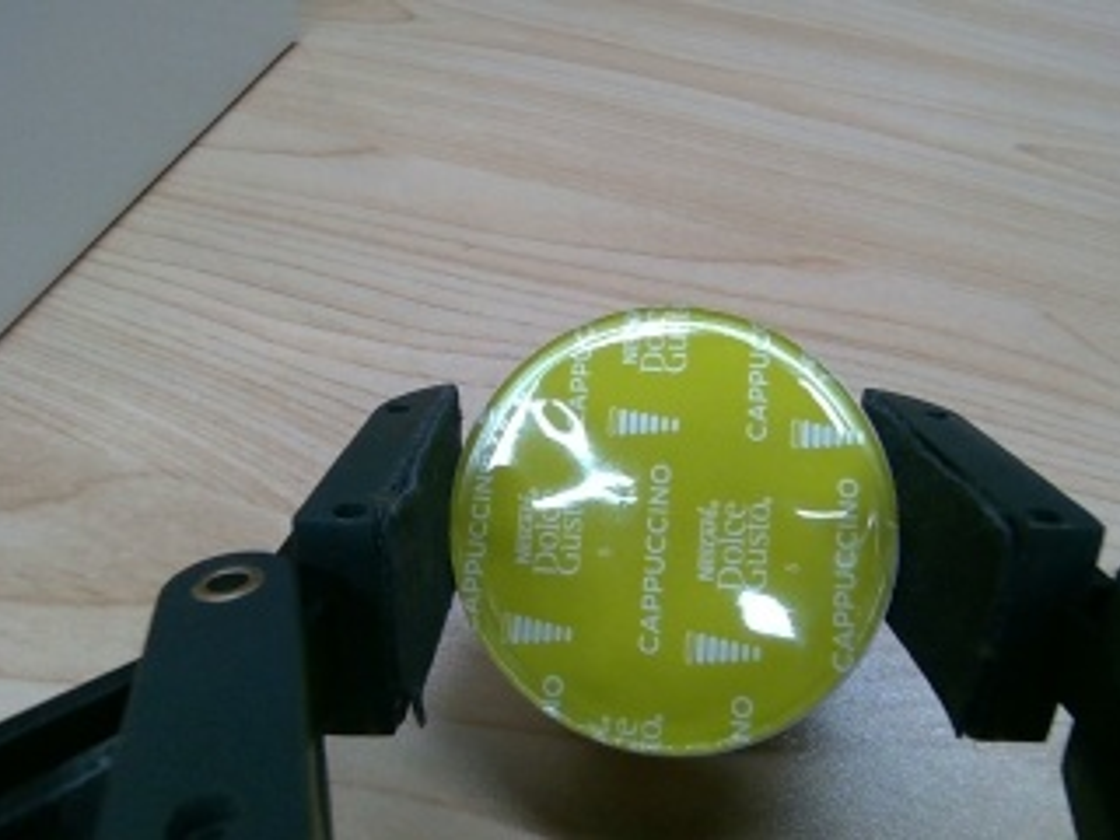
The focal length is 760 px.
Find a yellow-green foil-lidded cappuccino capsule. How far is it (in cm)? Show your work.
Position in the image: (673, 533)
Opposite edges: (673, 309), (673, 754)
Size in pixels = 754 - 309 = 445 px
Real size ~ 4.7 cm
Distance = focal length * real size / size in pixels = 760 * 4.7 / 445 = 8.0 cm
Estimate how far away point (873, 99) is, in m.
0.21
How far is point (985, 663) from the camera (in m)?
0.07
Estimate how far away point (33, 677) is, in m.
0.11
